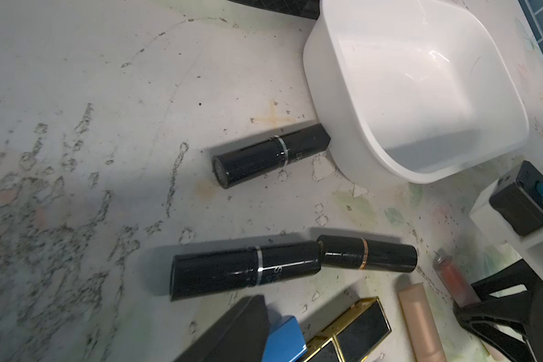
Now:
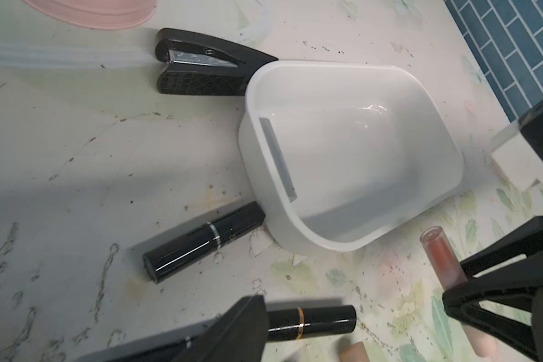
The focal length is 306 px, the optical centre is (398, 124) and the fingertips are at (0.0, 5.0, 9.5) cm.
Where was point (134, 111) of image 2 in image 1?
[201, 13]
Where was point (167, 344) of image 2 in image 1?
[235, 249]
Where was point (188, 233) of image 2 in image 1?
[256, 144]
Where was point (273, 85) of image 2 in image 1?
[345, 2]
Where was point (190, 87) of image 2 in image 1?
out of view
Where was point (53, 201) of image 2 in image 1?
[126, 89]
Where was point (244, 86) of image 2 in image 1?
[312, 2]
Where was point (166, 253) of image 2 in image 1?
[238, 159]
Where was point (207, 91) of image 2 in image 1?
[272, 4]
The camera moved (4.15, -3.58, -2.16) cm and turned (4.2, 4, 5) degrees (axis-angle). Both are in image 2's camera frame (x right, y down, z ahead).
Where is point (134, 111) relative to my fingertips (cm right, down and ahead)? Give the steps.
Same point in image 1: (201, 13)
Lens distortion: small, but non-square pixels can throw off triangulation
Depth by eye ≈ 23.5 cm
Right of the camera = (x − centre x) × depth ÷ focal length = (134 − 398) × 23.5 ÷ 306 = -20.3 cm
Down from the camera = (y − centre y) × depth ÷ focal length = (111 − 124) × 23.5 ÷ 306 = -1.0 cm
From the fingertips = (right, down, depth) − fingertips = (-20.3, -1.0, 23.5) − (0.0, 5.0, 9.5) = (-20.3, -6.0, 14.0) cm
Between the fingers? no
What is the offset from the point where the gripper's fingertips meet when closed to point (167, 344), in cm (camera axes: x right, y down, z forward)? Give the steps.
Same point in image 1: (235, 249)
Lens distortion: small
With the camera's turn undone = (235, 249) rotated by (-4.2, -4, -5) degrees = (214, 298)
Parallax in x = 214 − 167 = 47 px
Pixels from centre = 214 − 398 = -184 px
Depth = (focal length × move right − pixels from centre × move ahead) ÷ parallax = (306 × 4.15 − (-184) × (-2.16)) ÷ 47 = (1269.9 − 397.44) ÷ 47 = 872.46 ÷ 47 = 18.6 cm
Right of the camera ≈ -14.1 cm
Down from the camera ≈ 12.5 cm
From the fingertips = (right, down, depth) − fingertips = (-14.1, 12.5, 18.6) − (0.0, 5.0, 9.5) = (-14.1, 7.5, 9.1) cm
Between the fingers? no
